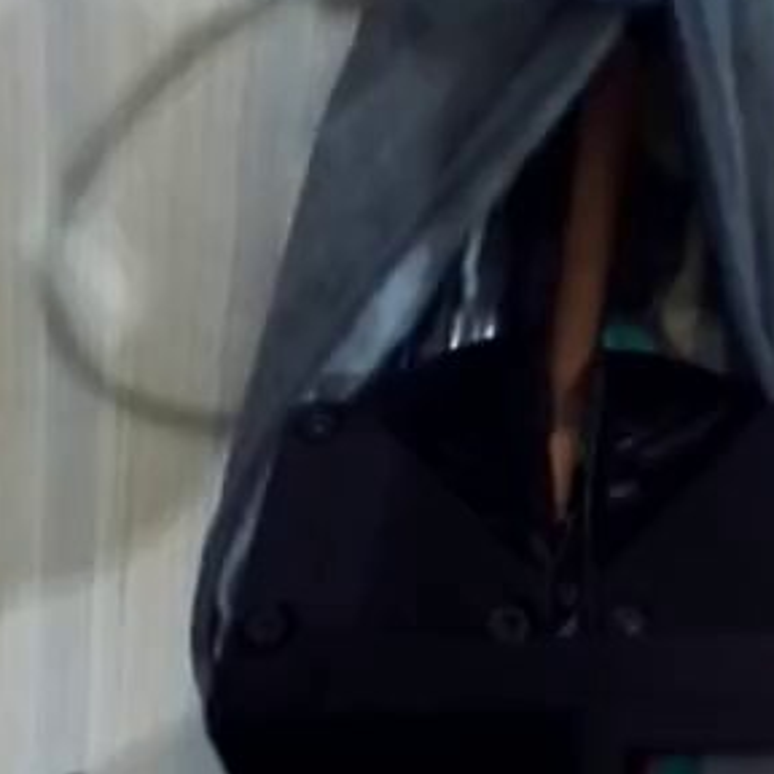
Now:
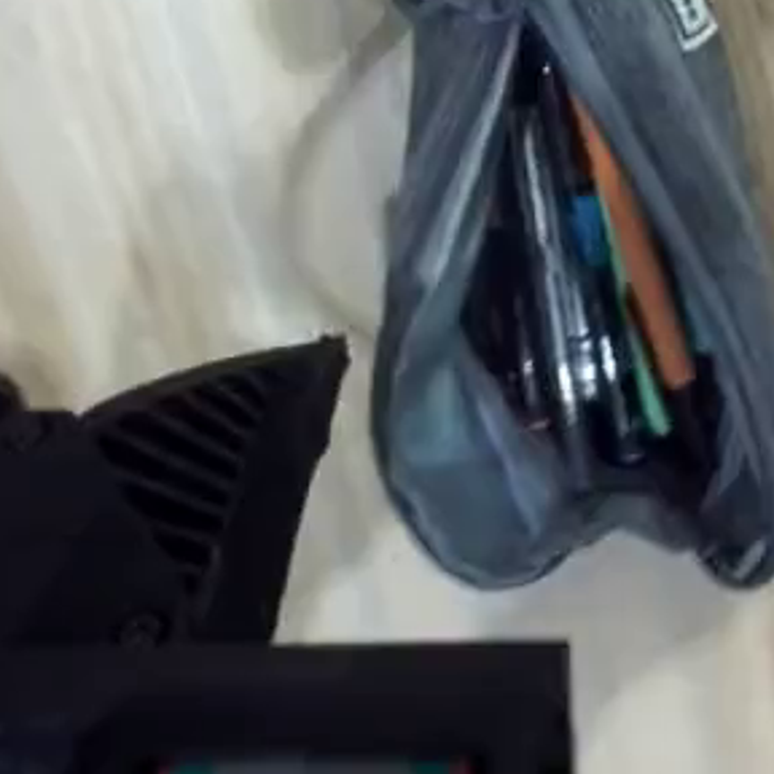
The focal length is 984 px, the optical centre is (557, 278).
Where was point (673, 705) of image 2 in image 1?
out of view
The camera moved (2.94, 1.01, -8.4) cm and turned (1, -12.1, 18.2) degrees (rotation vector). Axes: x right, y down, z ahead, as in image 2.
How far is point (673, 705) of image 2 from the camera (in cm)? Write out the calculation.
Same point in image 1: out of view, so can't triangulate
Estimated depth ≈ 39.4 cm
